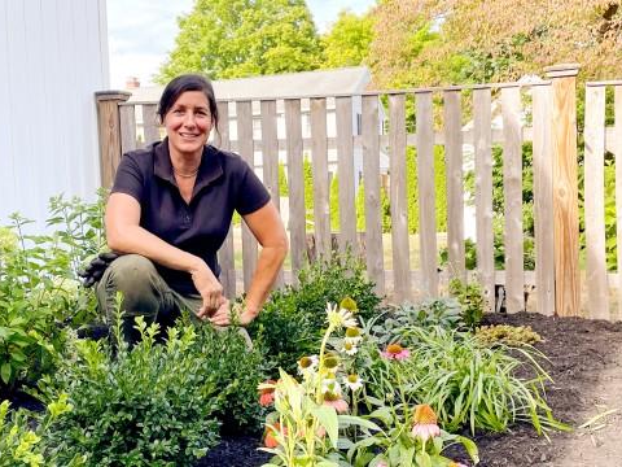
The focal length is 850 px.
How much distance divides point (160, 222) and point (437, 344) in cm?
119

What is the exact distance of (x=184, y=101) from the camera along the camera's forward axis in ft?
10.7

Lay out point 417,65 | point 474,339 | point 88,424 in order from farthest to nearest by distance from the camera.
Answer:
point 417,65 > point 474,339 > point 88,424

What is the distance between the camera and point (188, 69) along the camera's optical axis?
37.7 meters

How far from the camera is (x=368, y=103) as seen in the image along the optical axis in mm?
5389

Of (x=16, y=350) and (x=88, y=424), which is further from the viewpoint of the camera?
(x=16, y=350)

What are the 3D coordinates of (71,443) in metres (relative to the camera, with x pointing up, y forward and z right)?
(-0.55, 2.25, -0.63)

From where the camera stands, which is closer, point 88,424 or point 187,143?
point 88,424

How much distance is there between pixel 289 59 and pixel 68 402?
115 ft

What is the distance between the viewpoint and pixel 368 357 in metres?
3.14

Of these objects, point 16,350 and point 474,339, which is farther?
point 474,339

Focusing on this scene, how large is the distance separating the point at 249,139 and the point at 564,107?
203cm

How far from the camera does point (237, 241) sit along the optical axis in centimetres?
1570

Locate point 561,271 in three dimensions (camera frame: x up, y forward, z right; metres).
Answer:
(-0.23, 5.01, 1.48)

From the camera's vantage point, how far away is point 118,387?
2.27 metres

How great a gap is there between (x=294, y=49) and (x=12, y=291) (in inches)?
1351

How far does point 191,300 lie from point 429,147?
7.83 ft

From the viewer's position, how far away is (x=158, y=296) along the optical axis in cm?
318

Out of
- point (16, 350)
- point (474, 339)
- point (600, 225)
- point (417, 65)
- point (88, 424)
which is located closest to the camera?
point (88, 424)

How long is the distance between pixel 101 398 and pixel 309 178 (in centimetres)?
1713

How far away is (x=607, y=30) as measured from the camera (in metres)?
10.5

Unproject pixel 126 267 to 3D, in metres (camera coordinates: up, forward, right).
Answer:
(-0.12, 3.09, -0.67)

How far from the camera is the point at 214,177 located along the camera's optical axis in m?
3.36
